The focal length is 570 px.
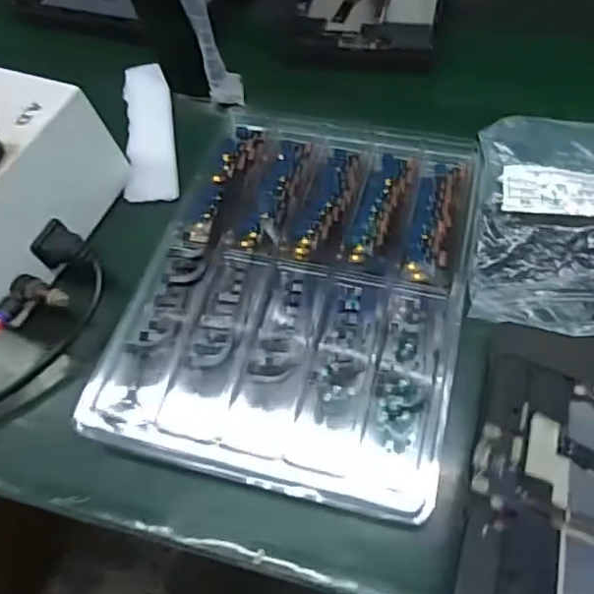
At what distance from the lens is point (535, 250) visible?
0.399 m

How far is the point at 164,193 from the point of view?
0.497 m

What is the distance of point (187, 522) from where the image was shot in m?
0.373

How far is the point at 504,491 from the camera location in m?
0.274

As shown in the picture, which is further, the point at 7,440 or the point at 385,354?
the point at 7,440

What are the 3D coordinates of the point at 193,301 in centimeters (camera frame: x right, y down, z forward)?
(-7.0, 0.0, 41.2)

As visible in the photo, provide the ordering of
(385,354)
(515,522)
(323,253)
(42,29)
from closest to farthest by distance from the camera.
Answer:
(515,522), (385,354), (323,253), (42,29)

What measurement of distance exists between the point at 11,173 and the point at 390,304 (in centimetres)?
27.3

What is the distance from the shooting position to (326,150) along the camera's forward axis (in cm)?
46.1

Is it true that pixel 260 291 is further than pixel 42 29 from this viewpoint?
No

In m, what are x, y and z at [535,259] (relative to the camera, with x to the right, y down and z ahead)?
(0.175, -0.028, 0.398)

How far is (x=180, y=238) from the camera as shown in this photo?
43.0 cm

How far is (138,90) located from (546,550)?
0.494m

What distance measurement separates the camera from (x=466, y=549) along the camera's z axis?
25.7cm

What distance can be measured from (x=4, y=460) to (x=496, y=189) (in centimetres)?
38.6

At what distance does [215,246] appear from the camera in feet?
1.393

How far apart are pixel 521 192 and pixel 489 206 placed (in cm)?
2.7

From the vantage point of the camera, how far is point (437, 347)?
1.226 feet

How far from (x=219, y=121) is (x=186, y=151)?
0.042m

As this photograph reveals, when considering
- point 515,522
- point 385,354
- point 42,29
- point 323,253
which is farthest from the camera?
point 42,29

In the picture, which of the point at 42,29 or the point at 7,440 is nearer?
the point at 7,440

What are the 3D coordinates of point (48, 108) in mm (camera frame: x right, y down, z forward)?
(-177, -138, 418)

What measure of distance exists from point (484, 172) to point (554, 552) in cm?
26.7
